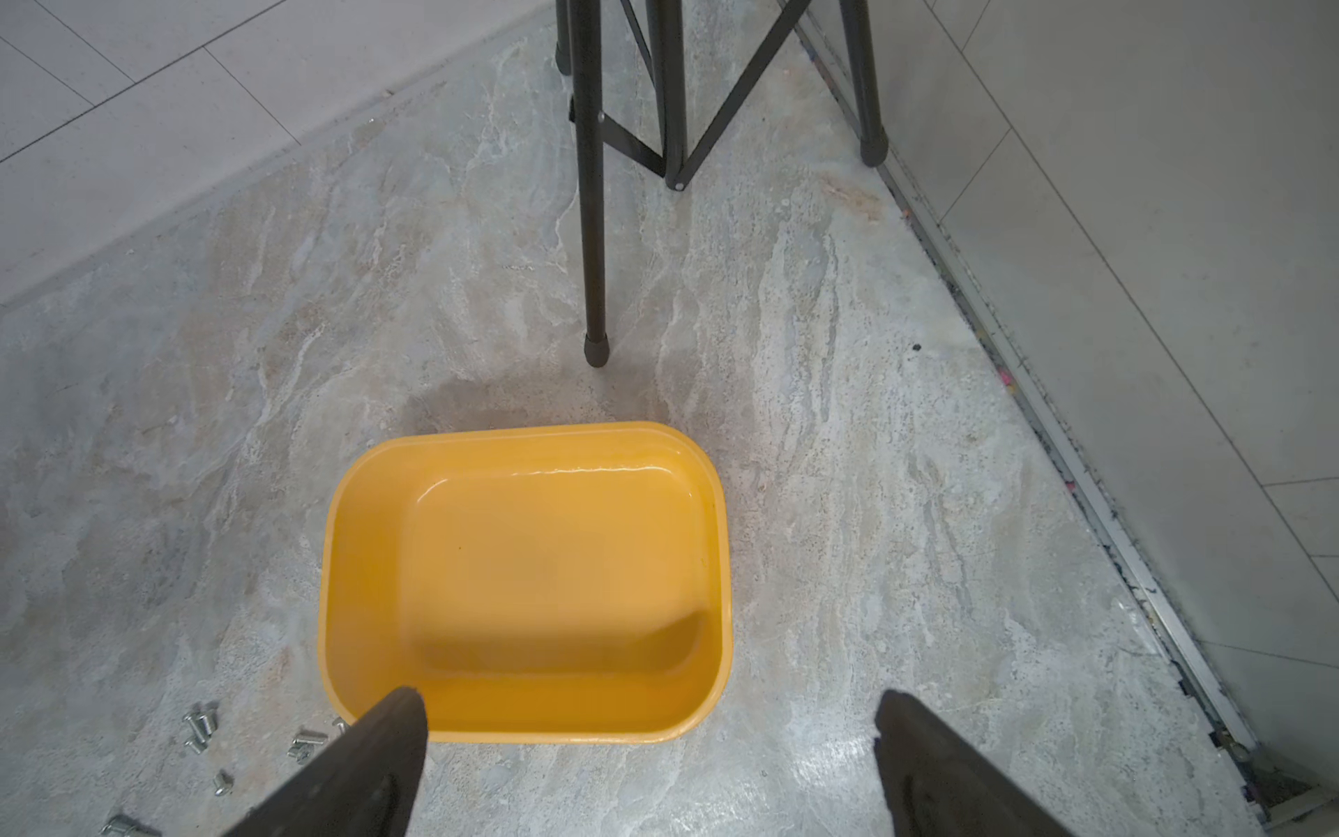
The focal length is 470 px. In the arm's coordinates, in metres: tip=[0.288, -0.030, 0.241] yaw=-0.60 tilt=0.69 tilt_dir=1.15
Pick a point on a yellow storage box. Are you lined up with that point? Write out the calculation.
Yellow storage box: pixel (549, 717)
Where the gripper would land if lowered vertically: (701, 601)
Gap right in the picture: about -0.090 m
Gap up in the picture: about -0.062 m
Picture right, in the arm's axes = (cos(yaw), sin(yaw)) = (cos(-0.60), sin(-0.60)) = (0.825, -0.565)
Picture up, in the arm's axes = (-sin(yaw), cos(yaw)) = (0.565, 0.825)
Move = gap right * picture right + gap up * picture up = -0.090 * (0.825, -0.565) + (-0.062) * (0.565, 0.825) = (-0.109, 0.000) m
Target = tip + move = (0.288, -0.030) + (-0.109, 0.000) = (0.179, -0.030) m
Length of the move = sqrt((-0.109)^2 + 0.000^2) = 0.109 m
Lined up (within 0.02 m)? 0.109 >= 0.02, so no
